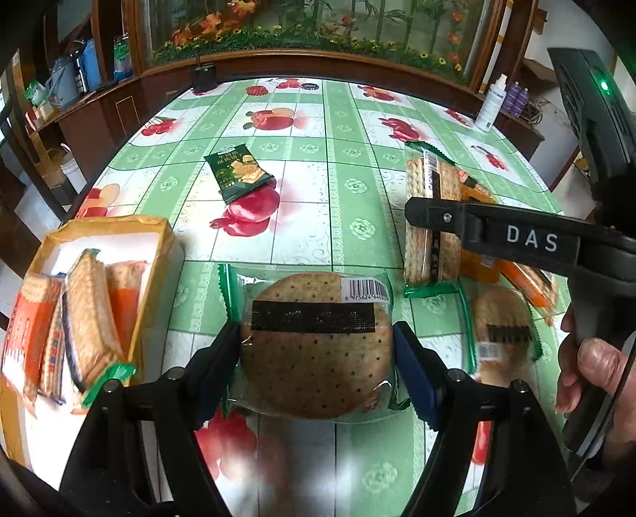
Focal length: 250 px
Question: Which object has the greater depth, the spot at pixel (260, 362) or the spot at pixel (269, 156)?
Answer: The spot at pixel (269, 156)

Question: What's the depth to the spot at pixel (167, 308)? Measure in cm.
Answer: 14.2 cm

Question: Work out how far the spot at pixel (167, 308) is from the spot at pixel (440, 316). Measure in cm.
Answer: 19.8 cm

Question: Check whether the distance from the camera to the spot at pixel (272, 101) is below 20 cm.
Answer: No

Question: What distance separates the spot at pixel (307, 327) from the camera? Measure in cm.
Answer: 10.7 cm

Question: Which is at less depth: the spot at pixel (440, 316) or the spot at pixel (384, 221)?
Answer: The spot at pixel (440, 316)

